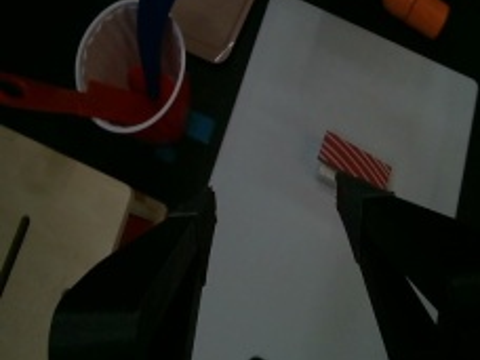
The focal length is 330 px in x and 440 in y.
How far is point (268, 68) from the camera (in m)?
0.376
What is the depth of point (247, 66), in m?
0.377
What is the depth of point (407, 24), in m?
0.375
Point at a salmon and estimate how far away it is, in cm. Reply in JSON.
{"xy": [354, 161], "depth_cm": 33.8}
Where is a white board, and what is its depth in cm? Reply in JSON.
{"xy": [316, 188], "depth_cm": 35.5}
